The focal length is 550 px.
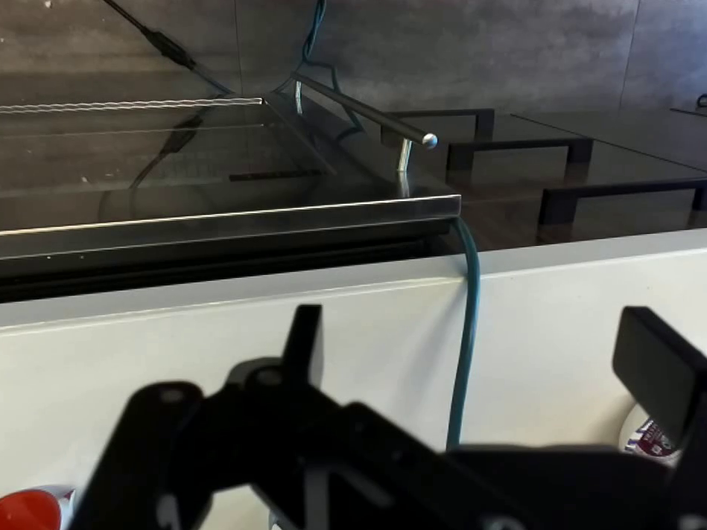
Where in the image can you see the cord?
[471,295]

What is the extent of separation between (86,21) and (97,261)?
0.917 meters

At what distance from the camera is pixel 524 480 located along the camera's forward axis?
87 millimetres

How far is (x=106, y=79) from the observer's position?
3.631 feet

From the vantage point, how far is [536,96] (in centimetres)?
132.8

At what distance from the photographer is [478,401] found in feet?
1.404

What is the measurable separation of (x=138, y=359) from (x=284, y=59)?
0.972m

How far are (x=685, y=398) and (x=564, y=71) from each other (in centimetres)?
136.9

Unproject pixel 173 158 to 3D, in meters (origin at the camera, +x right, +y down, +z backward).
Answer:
(-0.170, -0.100, -0.521)

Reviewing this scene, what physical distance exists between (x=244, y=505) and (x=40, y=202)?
26.5 cm

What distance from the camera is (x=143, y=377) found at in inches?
13.52

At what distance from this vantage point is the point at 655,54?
1.362 meters

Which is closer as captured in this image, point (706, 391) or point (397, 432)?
point (397, 432)

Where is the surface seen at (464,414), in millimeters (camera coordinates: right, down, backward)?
(88, 118, -429)

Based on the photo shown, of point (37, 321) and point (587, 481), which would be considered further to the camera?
point (37, 321)

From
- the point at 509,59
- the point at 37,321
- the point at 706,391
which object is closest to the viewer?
the point at 706,391

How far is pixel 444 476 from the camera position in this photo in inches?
3.07

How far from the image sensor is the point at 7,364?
0.318 m
